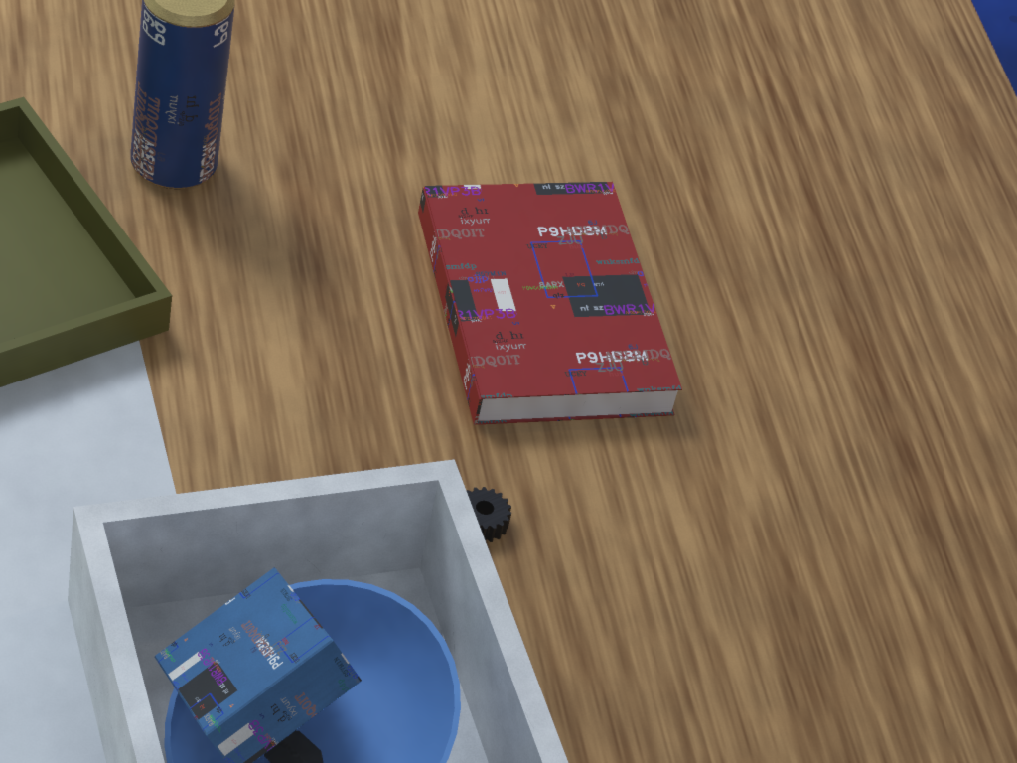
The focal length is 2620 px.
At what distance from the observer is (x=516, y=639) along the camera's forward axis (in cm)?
129.6

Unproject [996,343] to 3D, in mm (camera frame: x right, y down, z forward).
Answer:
(300, -23, 1613)

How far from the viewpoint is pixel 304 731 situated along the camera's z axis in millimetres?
1286

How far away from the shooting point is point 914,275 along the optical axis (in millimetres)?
1643

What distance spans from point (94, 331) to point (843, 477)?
17.13 inches

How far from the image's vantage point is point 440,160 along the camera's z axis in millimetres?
1646

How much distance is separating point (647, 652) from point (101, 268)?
1.298 feet

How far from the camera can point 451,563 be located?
1354mm

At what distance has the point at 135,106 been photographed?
1561mm

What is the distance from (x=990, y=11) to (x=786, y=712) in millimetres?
1905

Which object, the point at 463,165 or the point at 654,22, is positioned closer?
the point at 463,165

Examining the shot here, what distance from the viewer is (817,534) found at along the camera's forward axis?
1.479m

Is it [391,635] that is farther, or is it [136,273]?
[136,273]

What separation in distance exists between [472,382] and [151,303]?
187mm

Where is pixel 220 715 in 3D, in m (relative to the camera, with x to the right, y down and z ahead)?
(-0.132, 0.154, 1.207)

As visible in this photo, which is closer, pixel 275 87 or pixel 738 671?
pixel 738 671

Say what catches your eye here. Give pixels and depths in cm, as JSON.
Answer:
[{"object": "box", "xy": [256, 670], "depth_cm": 122.1}, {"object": "book", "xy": [546, 303], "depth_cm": 154.0}]

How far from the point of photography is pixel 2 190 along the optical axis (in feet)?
5.114
